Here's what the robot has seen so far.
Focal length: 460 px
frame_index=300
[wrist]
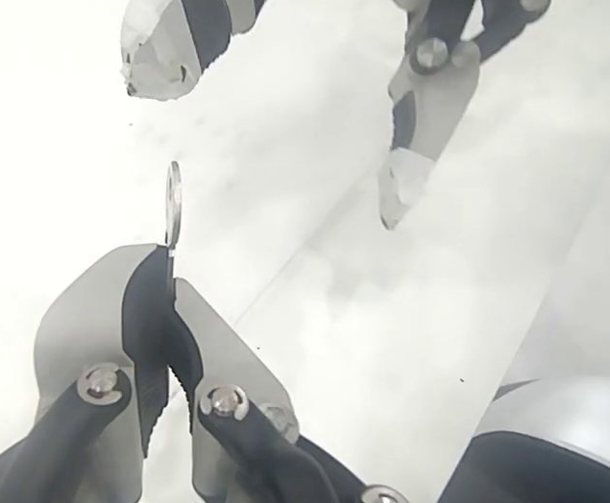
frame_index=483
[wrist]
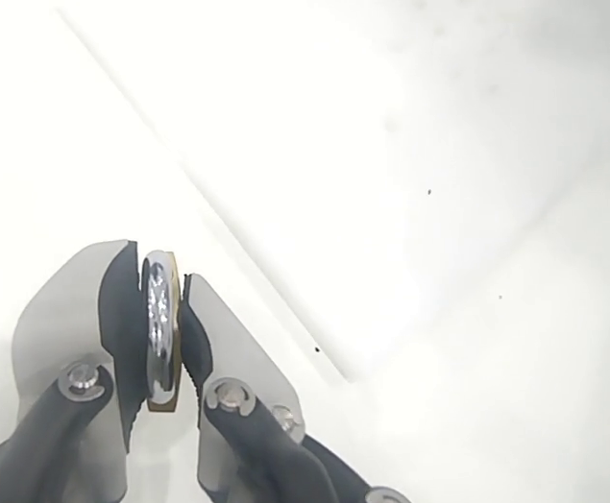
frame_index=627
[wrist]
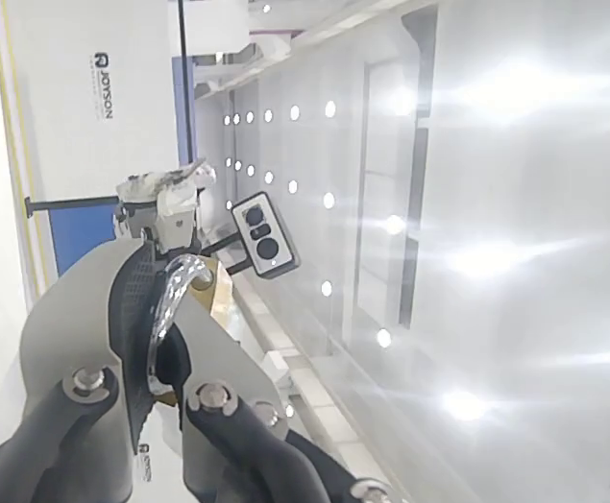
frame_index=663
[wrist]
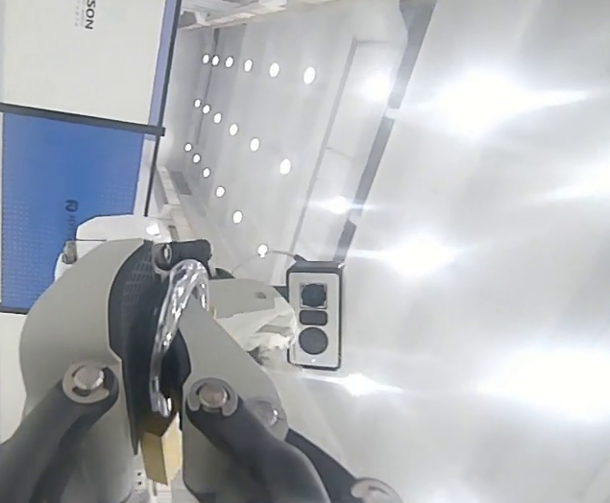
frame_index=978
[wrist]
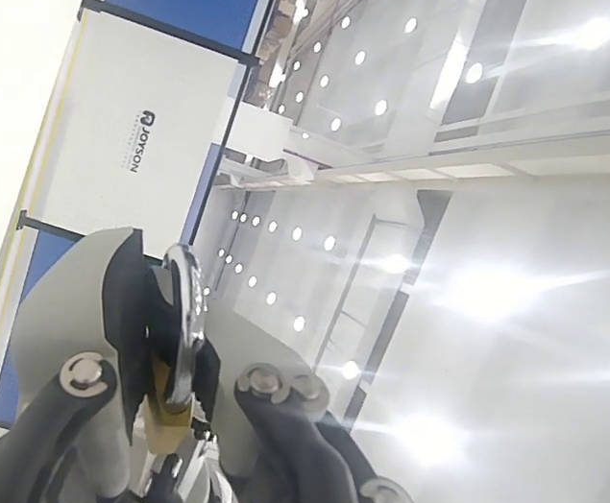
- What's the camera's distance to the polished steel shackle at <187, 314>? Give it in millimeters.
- About 105 mm from the camera.
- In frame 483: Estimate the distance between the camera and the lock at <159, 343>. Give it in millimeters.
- The camera is 100 mm from the lock at <159, 343>.
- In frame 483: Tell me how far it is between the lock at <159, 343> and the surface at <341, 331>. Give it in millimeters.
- Approximately 108 mm.
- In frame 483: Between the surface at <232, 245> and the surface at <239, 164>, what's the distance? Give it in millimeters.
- Just about 35 mm.
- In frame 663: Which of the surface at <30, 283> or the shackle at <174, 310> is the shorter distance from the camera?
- The closer one is the shackle at <174, 310>.
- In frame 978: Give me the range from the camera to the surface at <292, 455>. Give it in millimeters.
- About 77 mm from the camera.
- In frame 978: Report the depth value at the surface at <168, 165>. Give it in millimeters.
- 3038 mm or so.
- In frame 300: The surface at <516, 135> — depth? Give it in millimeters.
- Depth: 362 mm.
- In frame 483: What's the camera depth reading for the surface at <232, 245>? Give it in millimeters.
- I'd say 185 mm.
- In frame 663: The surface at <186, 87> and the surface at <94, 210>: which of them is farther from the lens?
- It would be the surface at <186, 87>.
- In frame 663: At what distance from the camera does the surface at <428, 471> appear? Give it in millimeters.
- It's 5338 mm away.
